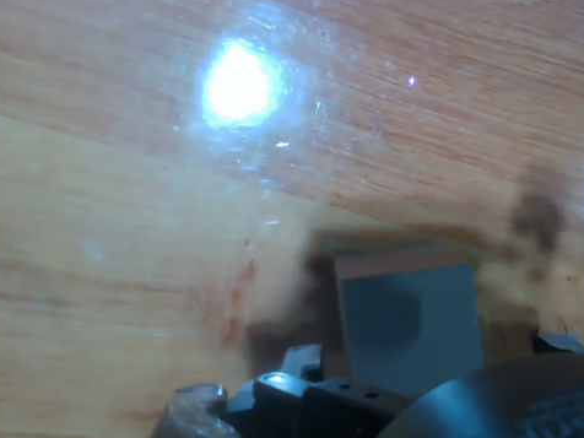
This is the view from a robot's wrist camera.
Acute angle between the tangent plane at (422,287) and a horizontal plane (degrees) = 1
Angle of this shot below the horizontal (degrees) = 85
